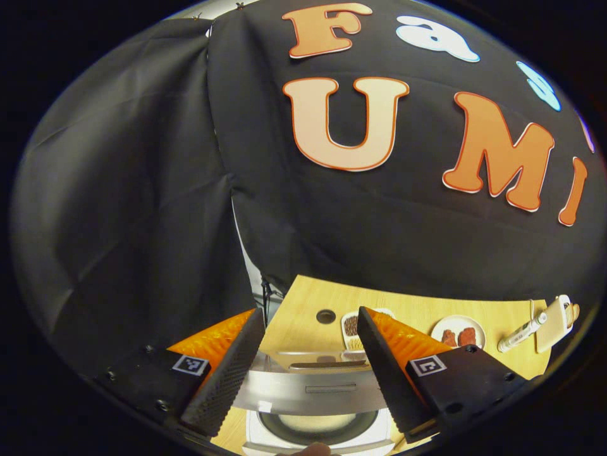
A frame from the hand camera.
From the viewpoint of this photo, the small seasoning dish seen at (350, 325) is 18 inches away.
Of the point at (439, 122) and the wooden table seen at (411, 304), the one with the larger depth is the wooden table seen at (411, 304).
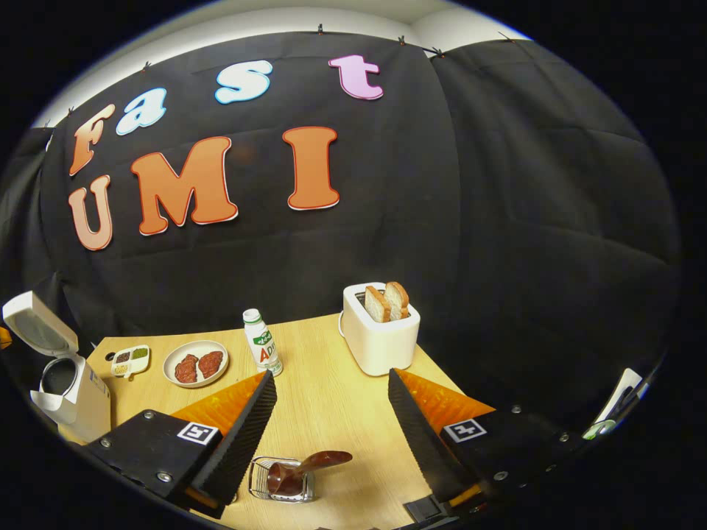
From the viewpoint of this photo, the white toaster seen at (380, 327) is 16 inches away.
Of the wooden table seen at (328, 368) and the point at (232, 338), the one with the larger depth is the point at (232, 338).
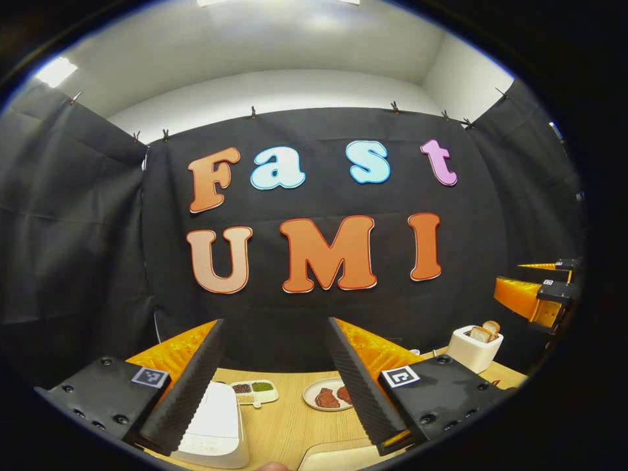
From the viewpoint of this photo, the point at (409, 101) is 37 inches away.
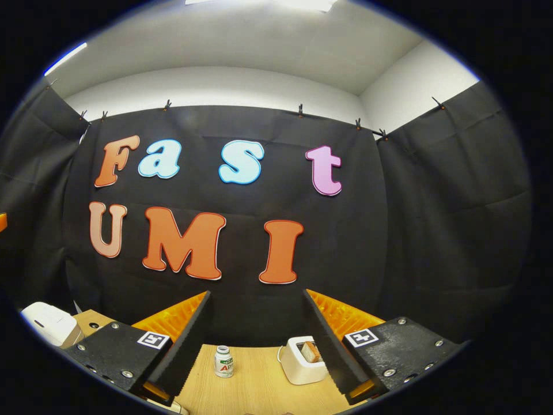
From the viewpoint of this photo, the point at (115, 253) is 24 inches away.
